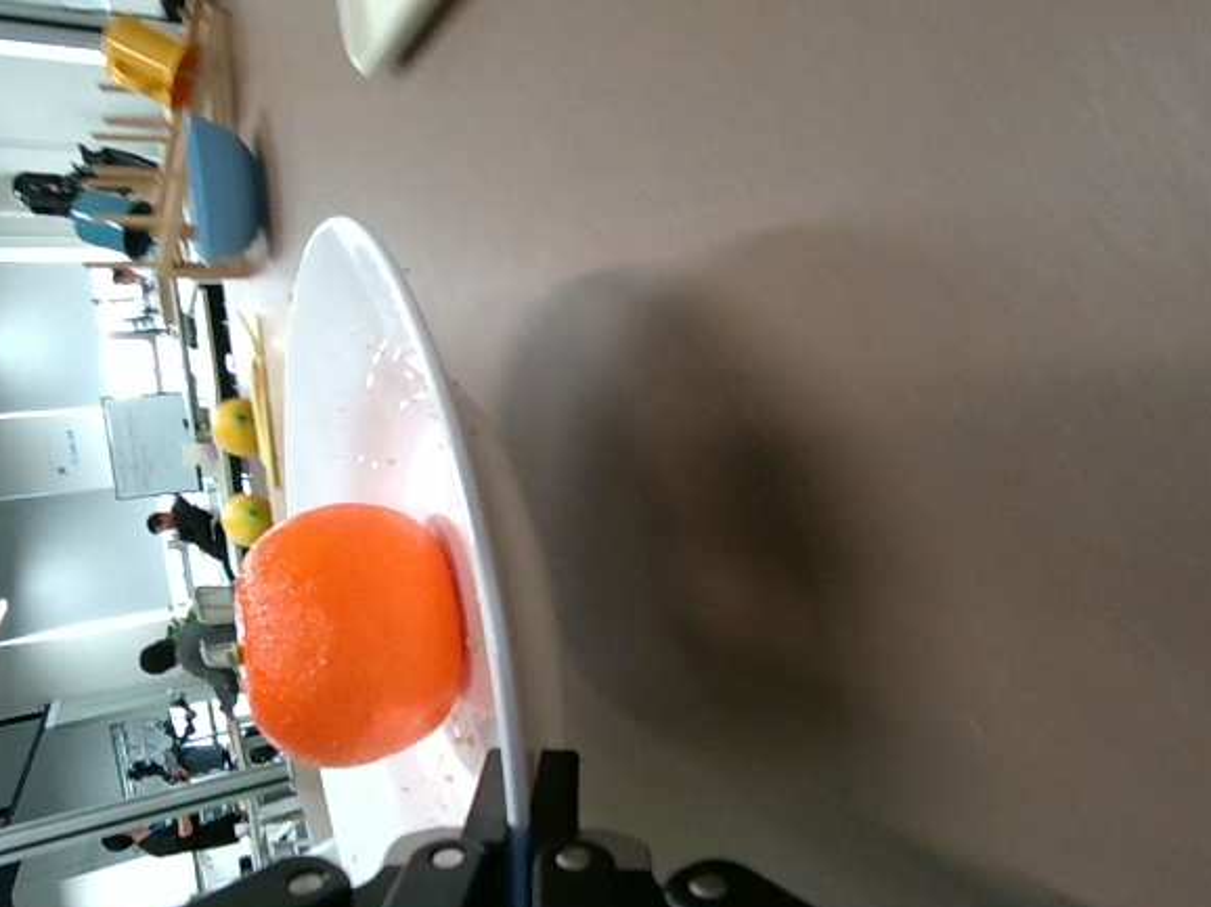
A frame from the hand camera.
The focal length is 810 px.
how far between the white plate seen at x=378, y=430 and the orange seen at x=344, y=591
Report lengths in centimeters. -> 6.7 cm
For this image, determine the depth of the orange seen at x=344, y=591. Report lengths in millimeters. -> 207 mm
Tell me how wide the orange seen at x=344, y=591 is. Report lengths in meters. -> 0.057 m
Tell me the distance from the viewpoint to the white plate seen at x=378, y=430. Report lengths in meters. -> 0.257 m
